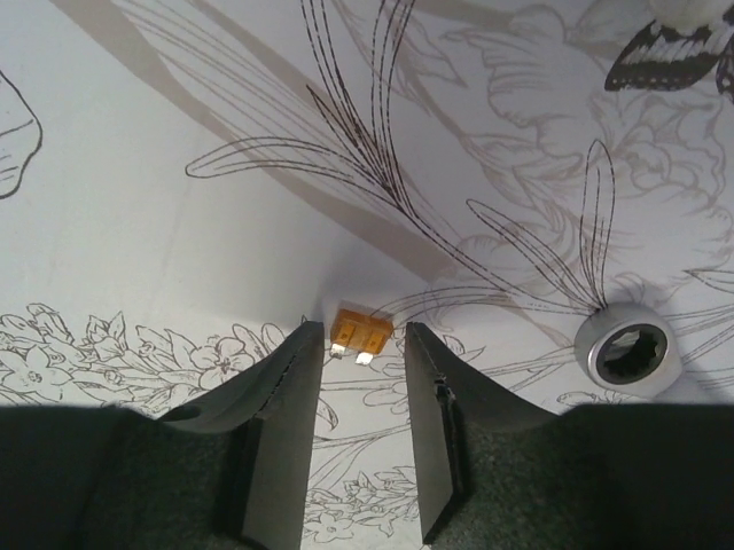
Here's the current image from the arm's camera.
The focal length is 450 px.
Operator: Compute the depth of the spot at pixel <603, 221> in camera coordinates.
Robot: roughly 15 cm
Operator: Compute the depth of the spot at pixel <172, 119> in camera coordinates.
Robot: roughly 12 cm
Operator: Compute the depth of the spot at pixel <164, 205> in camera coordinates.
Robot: roughly 13 cm
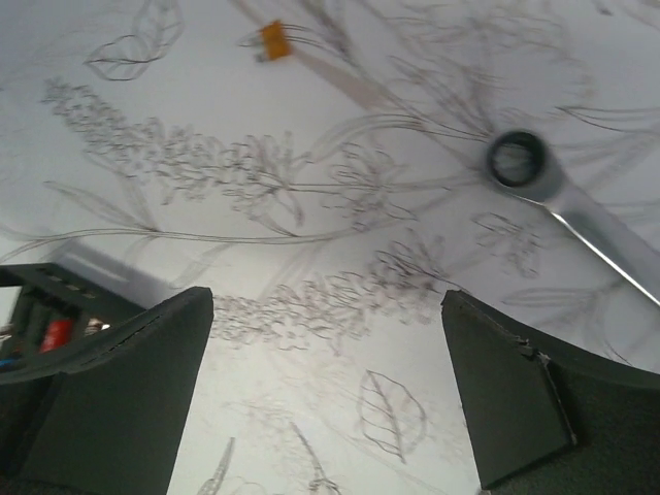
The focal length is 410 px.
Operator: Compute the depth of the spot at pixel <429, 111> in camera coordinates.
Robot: roughly 20 cm
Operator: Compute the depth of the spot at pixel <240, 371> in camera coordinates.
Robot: roughly 23 cm
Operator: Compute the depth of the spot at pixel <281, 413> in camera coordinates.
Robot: roughly 22 cm
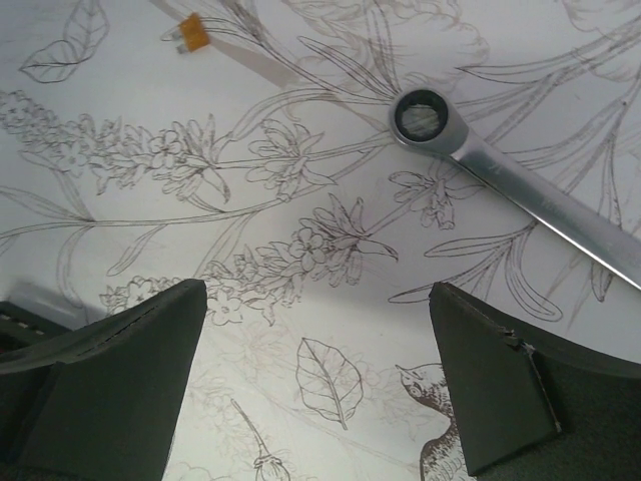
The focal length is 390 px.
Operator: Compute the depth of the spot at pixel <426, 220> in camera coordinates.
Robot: roughly 20 cm
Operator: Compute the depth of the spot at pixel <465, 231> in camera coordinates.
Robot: roughly 20 cm
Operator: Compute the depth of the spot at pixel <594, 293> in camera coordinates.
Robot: roughly 19 cm
